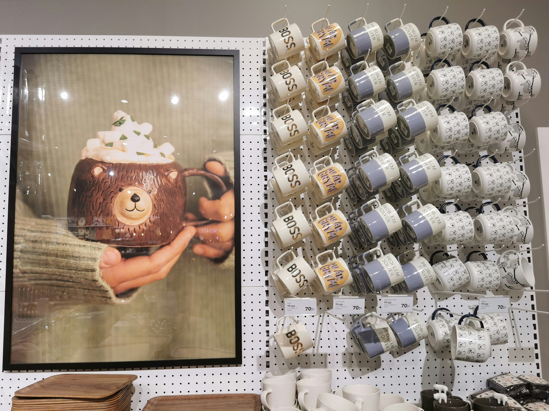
1. What's the distance to the price label tag at column 348, row 306 from the camera position? (in cm)
105.7 centimeters.
2. Say the depth of the boxed product at column 508, row 385. (in cm)
110.2 centimeters.
3. Distance, the koala pattern mug at column 470, row 342 to the boxed product at column 508, row 385? (in cm)
18.0 centimeters.
4. i need the depth for the koala pattern mug at column 470, row 342
(in cm)
103.4 centimeters.
5. What's the straight distance from the price label tag at column 348, row 306 over to the point at column 171, row 139? (in cm)
57.7 centimeters.
6. Give me the depth of the point at column 337, row 182. (in cm)
108.5 centimeters.
7. Quick one: depth of the point at column 161, row 135? (in cm)
117.1 centimeters.
